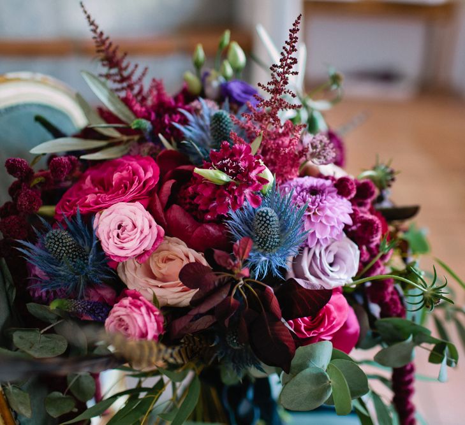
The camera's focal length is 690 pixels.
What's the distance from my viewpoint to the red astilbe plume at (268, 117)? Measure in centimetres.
51.7
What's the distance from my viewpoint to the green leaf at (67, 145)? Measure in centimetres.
59.2
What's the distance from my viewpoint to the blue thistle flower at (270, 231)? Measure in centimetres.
48.3
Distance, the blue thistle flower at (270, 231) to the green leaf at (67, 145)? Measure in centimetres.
21.2
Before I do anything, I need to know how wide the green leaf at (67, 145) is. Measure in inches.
0.5
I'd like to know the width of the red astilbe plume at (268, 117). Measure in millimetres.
55
